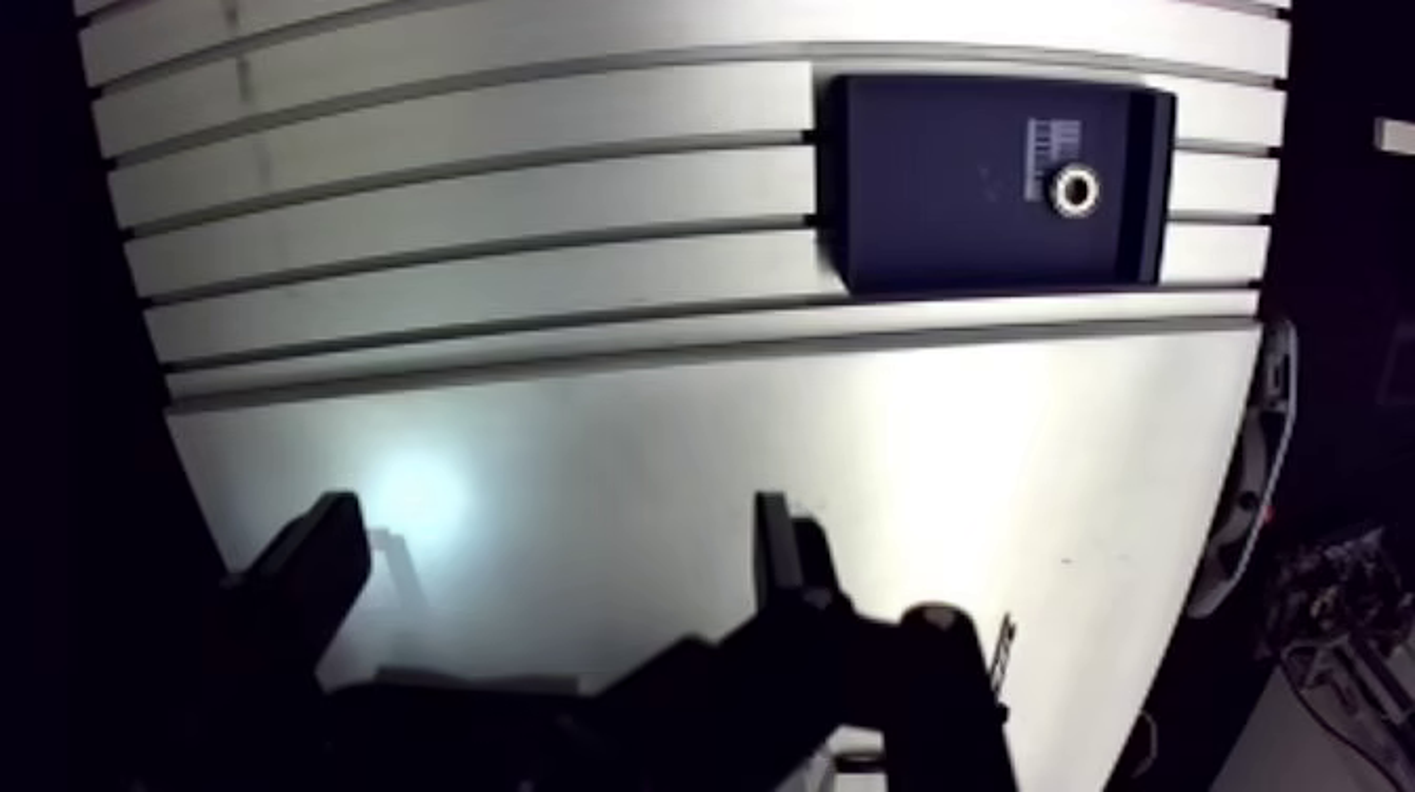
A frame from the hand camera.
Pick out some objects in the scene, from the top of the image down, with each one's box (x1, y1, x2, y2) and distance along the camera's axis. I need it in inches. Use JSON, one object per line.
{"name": "dark blue box", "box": [817, 76, 1175, 293], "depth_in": 17.4}
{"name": "metal ring", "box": [1049, 164, 1101, 219], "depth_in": 17.4}

